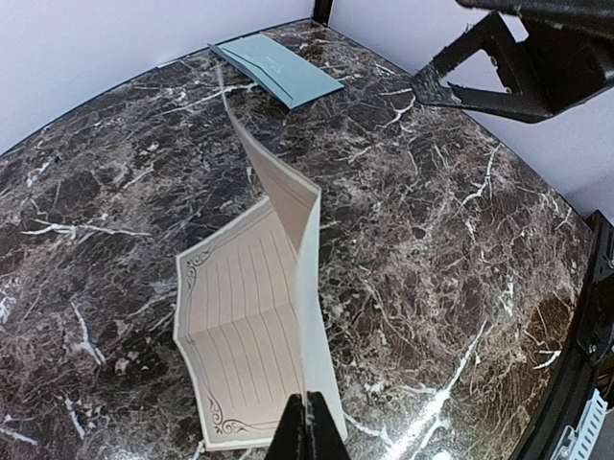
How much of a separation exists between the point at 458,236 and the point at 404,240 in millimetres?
75

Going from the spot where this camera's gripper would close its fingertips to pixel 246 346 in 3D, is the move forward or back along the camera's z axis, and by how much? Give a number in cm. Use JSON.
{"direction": "forward", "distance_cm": 16.8}

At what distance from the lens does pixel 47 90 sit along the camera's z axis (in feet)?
1.185

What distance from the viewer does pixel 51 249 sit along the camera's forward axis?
283 mm

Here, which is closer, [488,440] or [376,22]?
[488,440]

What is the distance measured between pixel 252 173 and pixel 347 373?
0.233m

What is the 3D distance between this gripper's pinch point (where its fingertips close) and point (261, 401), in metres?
0.172

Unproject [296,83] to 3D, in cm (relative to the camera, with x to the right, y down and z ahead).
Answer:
(-0.3, -22.2, 46.3)

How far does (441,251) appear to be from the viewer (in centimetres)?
34.4

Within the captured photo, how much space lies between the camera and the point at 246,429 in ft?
0.751

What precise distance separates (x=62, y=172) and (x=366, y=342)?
400 millimetres

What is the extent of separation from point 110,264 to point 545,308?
496 millimetres

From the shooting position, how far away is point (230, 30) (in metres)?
0.543

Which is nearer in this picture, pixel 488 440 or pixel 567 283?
pixel 488 440

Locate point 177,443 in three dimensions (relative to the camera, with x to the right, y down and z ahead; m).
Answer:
(-0.099, 0.172, 0.217)

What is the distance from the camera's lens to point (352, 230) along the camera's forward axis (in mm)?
343

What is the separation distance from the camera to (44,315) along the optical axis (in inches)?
9.77

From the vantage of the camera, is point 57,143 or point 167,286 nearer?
point 167,286

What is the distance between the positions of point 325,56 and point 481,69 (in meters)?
0.283

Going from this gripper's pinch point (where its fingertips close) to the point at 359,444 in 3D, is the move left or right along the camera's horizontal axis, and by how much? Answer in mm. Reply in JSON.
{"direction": "right", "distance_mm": 48}

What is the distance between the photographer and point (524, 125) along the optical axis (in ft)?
1.572

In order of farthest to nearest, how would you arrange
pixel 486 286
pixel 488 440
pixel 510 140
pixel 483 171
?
pixel 510 140, pixel 483 171, pixel 486 286, pixel 488 440

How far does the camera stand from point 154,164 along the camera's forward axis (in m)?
0.356

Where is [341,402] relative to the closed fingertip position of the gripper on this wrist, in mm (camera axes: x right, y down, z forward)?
(33, 91, 160)

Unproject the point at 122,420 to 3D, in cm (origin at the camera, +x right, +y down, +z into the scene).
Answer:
(-14.8, 15.9, 21.8)

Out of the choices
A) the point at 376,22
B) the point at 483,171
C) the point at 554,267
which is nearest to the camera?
the point at 554,267

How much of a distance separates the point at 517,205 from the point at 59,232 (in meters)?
0.588
